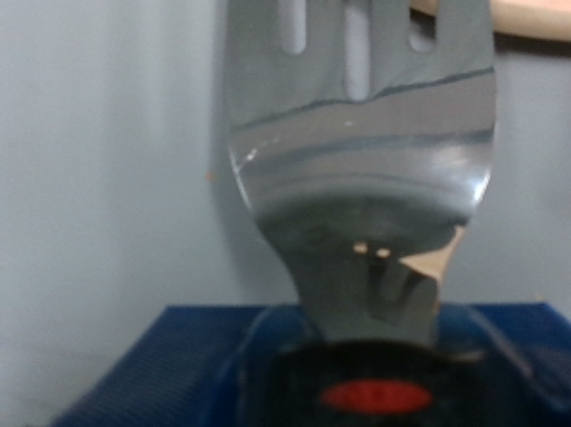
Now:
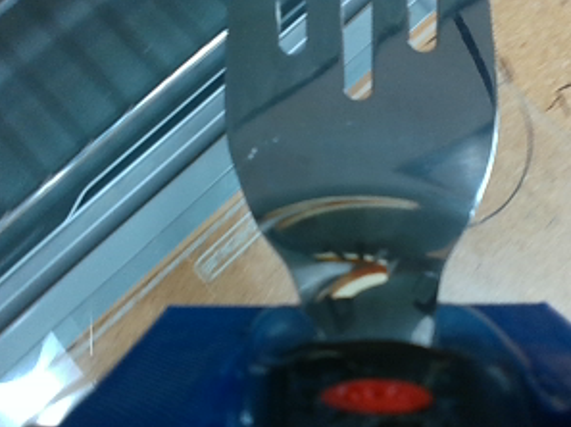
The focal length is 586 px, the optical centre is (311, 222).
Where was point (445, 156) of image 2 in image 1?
moved
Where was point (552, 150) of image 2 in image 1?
out of view
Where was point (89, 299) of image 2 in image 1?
out of view
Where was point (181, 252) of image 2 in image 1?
out of view
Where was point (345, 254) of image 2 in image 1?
moved
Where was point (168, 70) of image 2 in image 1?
out of view
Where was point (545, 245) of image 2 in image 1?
out of view
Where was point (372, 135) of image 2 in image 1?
moved
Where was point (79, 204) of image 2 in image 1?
out of view
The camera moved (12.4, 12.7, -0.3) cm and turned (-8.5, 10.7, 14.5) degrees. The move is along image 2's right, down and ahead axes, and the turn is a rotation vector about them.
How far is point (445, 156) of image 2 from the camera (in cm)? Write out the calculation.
Match in image 1: it moved, so can't triangulate
Depth ≈ 10.1 cm
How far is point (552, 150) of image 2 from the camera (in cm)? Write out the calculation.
Match in image 1: out of view, so can't triangulate
Depth ≈ 34.6 cm
